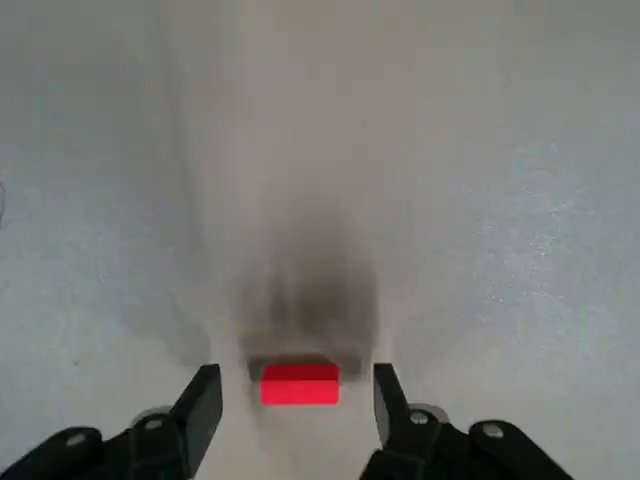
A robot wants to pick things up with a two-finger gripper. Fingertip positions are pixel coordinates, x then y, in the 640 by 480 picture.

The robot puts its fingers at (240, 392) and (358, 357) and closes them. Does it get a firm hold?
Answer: Yes

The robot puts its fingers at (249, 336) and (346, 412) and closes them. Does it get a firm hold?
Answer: No

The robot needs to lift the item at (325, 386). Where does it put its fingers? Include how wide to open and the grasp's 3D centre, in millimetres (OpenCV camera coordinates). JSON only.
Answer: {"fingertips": [[299, 345], [303, 416]], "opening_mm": 34, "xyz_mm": [-8, 59, 163]}

